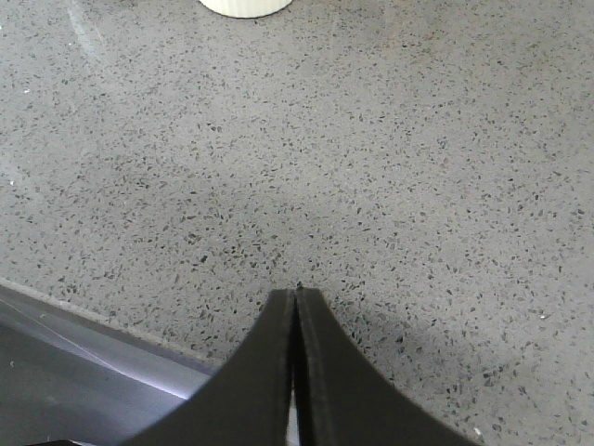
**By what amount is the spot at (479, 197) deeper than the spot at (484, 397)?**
About 4.7 cm further away.

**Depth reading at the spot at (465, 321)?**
That's 20.9 cm.

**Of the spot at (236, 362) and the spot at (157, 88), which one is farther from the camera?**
That's the spot at (157, 88).

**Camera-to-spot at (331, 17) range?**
Close to 31.2 cm.

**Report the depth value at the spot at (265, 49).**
Its depth is about 29.6 cm.

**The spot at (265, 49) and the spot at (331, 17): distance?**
Estimated: 5.4 cm.

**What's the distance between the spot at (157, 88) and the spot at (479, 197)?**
It's about 19.6 cm.

